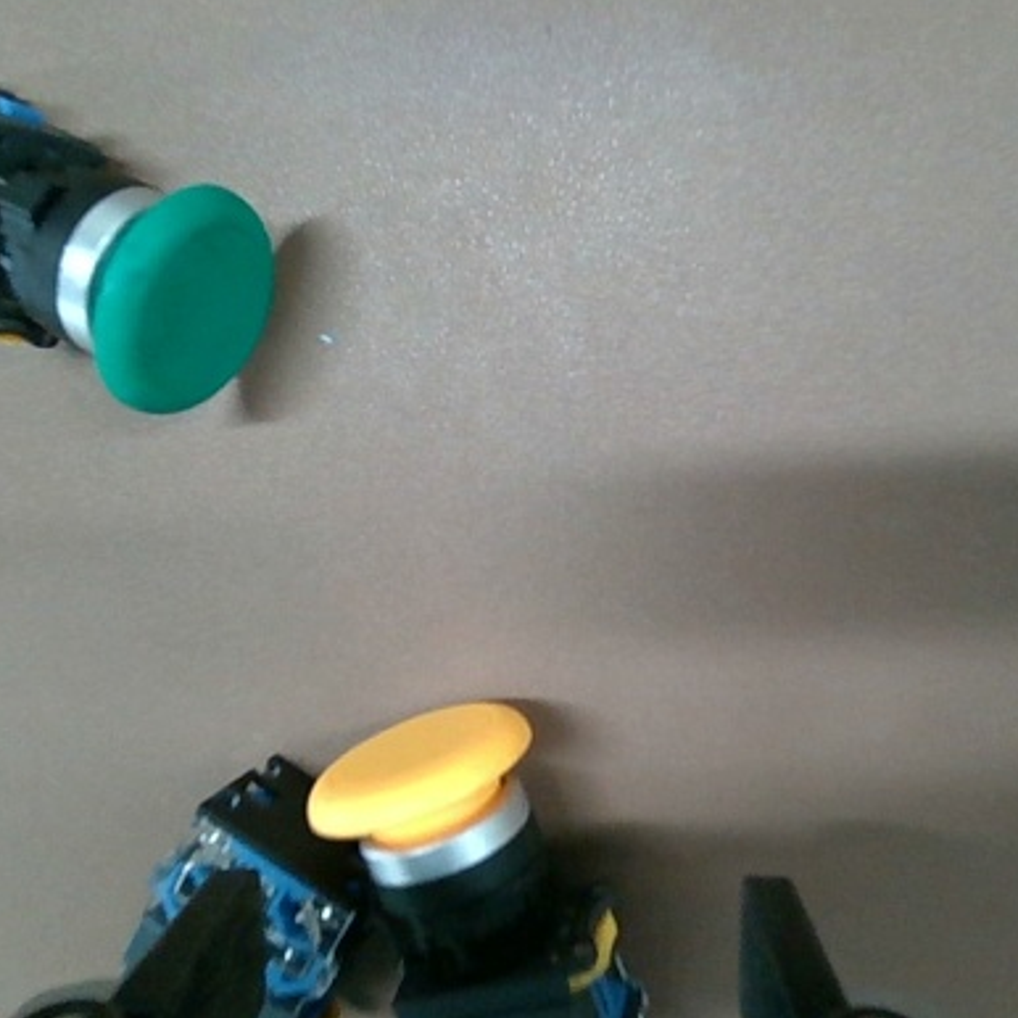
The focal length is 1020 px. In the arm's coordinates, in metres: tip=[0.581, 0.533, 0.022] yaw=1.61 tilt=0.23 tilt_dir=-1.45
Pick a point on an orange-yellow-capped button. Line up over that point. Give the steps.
Orange-yellow-capped button: at (420, 776)
Where the gripper would land: (508, 913)
Error right in the image ~ -0.011 m
Error up in the image ~ 0.024 m
Image right, in the arm's axes = (cos(yaw), sin(yaw)) = (cos(1.61), sin(1.61)) = (-0.039, 0.999)
Image up, in the arm's axes = (-sin(yaw), cos(yaw)) = (-0.999, -0.039)
Move = error right * image right + error up * image up = -0.011 * (-0.039, 0.999) + 0.024 * (-0.999, -0.039) = (-0.024, -0.012) m
New position = tip + move = (0.581, 0.533) + (-0.024, -0.012) = (0.557, 0.521) m
Distance to move = sqrt((-0.024)**2 + (-0.012)**2) = 0.027 m
Already lined up (within 0.02 m)? 0.027 >= 0.02, so no
